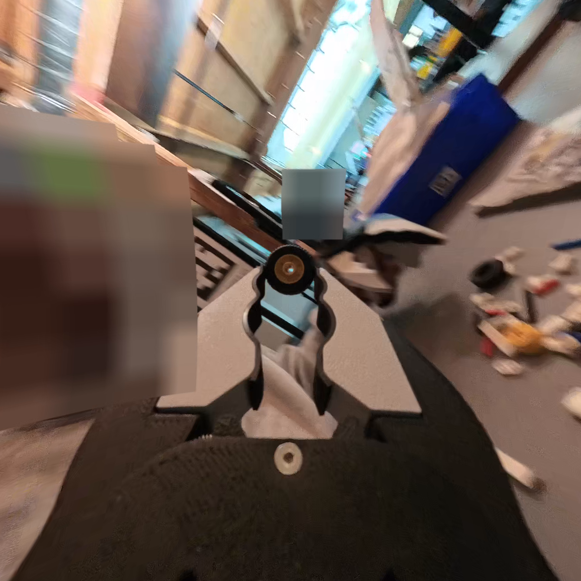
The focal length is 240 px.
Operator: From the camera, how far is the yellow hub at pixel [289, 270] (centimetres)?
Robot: ~14.6 cm
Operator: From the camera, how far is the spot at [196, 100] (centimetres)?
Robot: ~376.3 cm
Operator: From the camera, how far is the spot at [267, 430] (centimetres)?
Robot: ~28.0 cm
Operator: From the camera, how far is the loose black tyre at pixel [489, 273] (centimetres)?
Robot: ~23.5 cm
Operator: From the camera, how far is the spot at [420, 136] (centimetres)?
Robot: ~41.5 cm
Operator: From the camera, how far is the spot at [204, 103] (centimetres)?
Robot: ~395.1 cm
